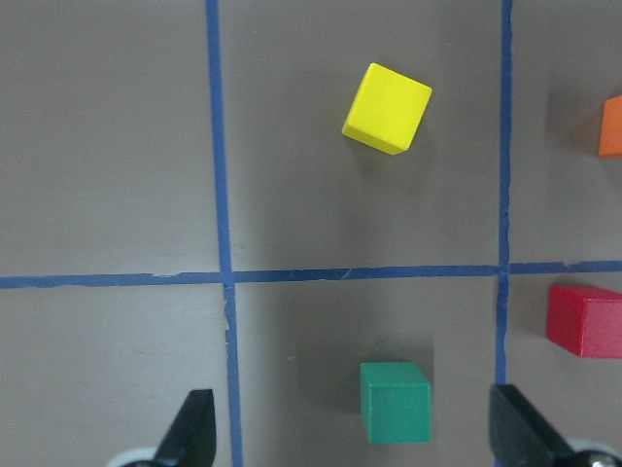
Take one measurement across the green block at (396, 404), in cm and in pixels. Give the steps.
Physical size ~ 6.3 cm
Endpoints: (396, 363), (396, 443)
Size in the image = 443 - 363 = 80 px
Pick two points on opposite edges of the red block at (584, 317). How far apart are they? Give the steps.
Physical size ~ 6.0 cm
Endpoints: (584, 286), (584, 356)
Size in the image = 356 - 286 = 70 px
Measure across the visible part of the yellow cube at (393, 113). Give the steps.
Physical size ~ 5.1 cm
Endpoints: (356, 97), (419, 124)
Size in the image = sqrt((419 - 356)**2 + (124 - 97)**2) = 69 px
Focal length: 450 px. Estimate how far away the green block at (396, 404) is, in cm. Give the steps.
Distance from the camera = focal length * physical size / size in the image = 450 * 6.3 / 80 = 35.4 cm
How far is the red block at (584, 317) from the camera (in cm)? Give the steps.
Distance from the camera = focal length * physical size / size in the image = 450 * 6.0 / 70 = 38.6 cm
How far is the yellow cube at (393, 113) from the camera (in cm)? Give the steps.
Distance from the camera = focal length * physical size / size in the image = 450 * 5.1 / 69 = 33.3 cm
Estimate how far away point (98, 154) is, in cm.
37.2
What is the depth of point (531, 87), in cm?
38.1
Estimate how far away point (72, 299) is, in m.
0.38
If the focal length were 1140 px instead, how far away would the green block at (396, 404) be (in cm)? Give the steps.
Distance from the camera = focal length * physical size / size in the image = 1140 * 6.3 / 80 = 89.8 cm
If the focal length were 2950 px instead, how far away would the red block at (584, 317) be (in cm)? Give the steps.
Distance from the camera = focal length * physical size / size in the image = 2950 * 6.0 / 70 = 252.9 cm
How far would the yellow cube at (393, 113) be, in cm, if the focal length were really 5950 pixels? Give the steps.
Distance from the camera = focal length * physical size / size in the image = 5950 * 5.1 / 69 = 439.8 cm
